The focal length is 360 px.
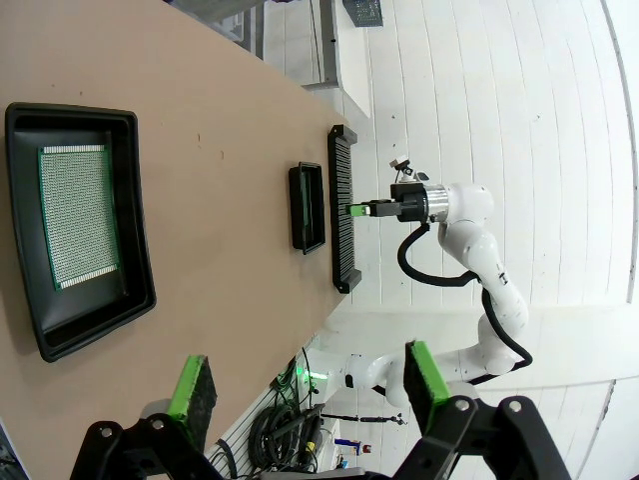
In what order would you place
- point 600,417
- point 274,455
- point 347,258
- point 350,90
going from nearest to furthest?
point 274,455 → point 347,258 → point 350,90 → point 600,417

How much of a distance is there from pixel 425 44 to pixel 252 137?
6.279 feet

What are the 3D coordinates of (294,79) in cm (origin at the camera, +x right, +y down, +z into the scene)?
(-16.5, -112.1, 228.8)

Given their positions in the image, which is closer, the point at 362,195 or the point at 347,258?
the point at 347,258

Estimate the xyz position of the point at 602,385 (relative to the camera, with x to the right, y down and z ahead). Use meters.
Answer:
(1.944, 0.962, 1.784)

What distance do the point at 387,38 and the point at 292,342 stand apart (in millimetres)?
2048

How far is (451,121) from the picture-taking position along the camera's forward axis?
1.969 metres

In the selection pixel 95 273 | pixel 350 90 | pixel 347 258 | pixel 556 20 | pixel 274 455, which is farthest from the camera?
pixel 556 20

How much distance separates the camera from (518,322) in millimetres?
716

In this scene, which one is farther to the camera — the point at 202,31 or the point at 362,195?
the point at 362,195

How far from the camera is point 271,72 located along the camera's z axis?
24.90 inches

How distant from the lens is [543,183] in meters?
1.832

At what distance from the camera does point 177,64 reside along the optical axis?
381 millimetres

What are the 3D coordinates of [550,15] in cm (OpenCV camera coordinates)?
(150.7, -148.3, 165.0)

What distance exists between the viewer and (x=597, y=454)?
179.1 centimetres

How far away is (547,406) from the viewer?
1.926 meters

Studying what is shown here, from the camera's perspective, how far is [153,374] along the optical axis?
35.3 centimetres

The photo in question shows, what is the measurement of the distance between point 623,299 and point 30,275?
2.657 m

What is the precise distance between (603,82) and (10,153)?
2650 mm

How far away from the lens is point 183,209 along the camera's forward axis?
412 mm

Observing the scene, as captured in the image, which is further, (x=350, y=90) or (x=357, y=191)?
(x=357, y=191)

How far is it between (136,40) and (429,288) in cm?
207.7

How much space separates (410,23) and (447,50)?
0.992 ft
